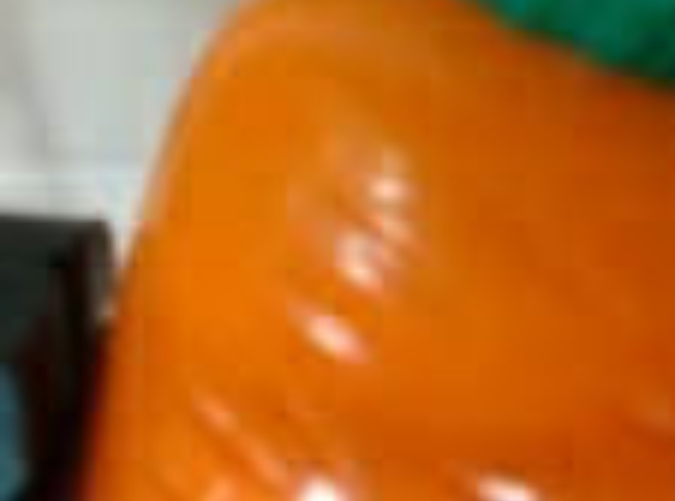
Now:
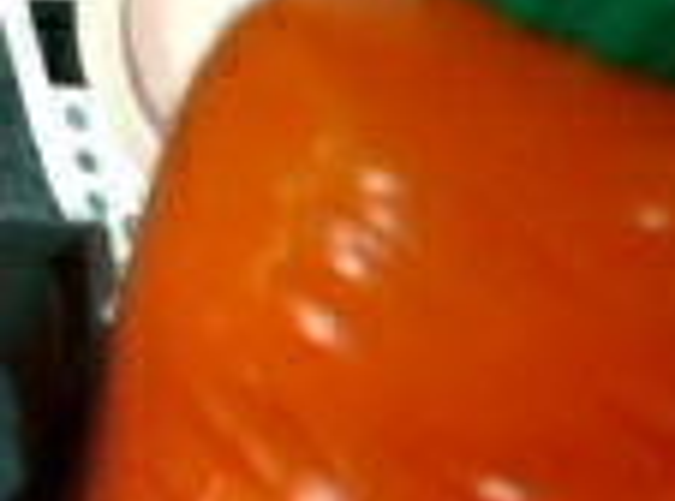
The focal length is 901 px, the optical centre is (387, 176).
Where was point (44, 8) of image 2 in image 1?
out of view
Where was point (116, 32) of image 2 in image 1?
out of view
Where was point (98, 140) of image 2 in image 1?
out of view
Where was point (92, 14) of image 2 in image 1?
out of view
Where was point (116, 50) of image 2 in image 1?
out of view
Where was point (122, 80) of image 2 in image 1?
out of view
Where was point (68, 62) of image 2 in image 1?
out of view
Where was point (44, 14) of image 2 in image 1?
out of view
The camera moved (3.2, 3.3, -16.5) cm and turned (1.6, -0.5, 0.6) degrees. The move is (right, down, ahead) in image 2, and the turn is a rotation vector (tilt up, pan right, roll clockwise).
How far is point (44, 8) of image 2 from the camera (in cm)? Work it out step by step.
Match in image 1: out of view, so can't triangulate
Depth ≈ 26.4 cm
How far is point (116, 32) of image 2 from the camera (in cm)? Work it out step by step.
Match in image 1: out of view, so can't triangulate
Depth ≈ 23.7 cm
